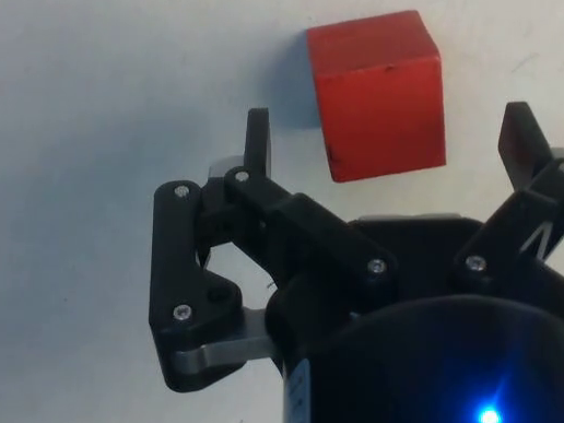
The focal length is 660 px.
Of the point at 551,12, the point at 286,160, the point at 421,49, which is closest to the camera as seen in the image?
the point at 421,49

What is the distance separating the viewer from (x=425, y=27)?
27.3 cm

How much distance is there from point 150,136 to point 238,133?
4.3cm

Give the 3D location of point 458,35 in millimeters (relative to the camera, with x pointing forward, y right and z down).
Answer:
(298, 79, -79)

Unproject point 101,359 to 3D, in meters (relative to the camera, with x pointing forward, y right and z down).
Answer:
(0.411, -0.110, 0.090)

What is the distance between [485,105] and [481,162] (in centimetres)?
3.2

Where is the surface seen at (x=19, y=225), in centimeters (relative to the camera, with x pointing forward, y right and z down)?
(35.3, -13.6, 0.7)

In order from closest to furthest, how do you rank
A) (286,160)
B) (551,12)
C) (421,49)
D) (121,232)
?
1. (421,49)
2. (551,12)
3. (286,160)
4. (121,232)

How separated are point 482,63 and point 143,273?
0.210m

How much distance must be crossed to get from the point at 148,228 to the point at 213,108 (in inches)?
3.16

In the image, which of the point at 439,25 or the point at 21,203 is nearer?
the point at 439,25

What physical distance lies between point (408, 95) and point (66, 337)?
0.257 metres

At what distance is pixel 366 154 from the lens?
0.891 feet

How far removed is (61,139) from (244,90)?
9.1cm

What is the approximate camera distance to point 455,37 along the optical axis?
11.75 inches

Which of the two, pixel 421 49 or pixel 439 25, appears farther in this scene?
pixel 439 25

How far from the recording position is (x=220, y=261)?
0.375 m

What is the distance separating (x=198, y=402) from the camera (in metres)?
0.438

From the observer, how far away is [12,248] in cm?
36.1

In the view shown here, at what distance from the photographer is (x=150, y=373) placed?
0.420 metres

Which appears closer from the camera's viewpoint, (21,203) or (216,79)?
(216,79)

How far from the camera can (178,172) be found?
1.104 feet

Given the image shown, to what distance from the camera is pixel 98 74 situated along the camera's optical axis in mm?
306
